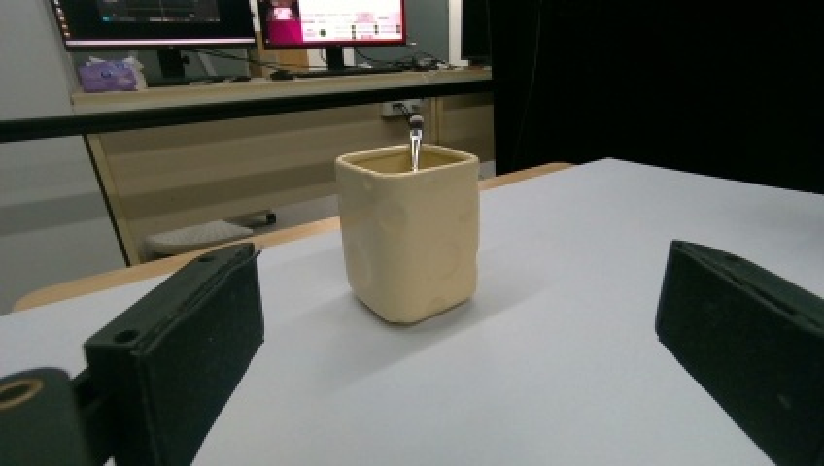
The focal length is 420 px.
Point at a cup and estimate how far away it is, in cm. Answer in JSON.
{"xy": [411, 208], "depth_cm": 25.5}
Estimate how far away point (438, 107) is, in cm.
172.7
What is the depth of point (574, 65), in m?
1.475
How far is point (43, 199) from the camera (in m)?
1.100
